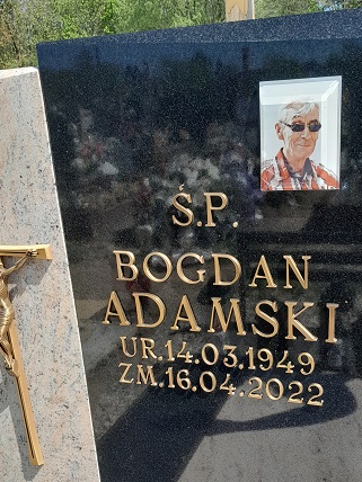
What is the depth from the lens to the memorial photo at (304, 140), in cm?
62.2
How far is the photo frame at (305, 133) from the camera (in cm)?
62.2
